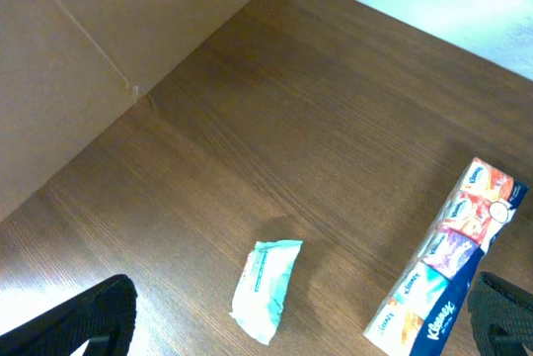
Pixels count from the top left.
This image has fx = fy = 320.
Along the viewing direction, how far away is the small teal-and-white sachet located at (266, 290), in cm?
About 38.7 centimeters from the camera.

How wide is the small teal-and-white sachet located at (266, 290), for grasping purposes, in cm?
Maybe 6.1 centimeters.

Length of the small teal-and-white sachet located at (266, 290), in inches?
That's around 4.5 inches.

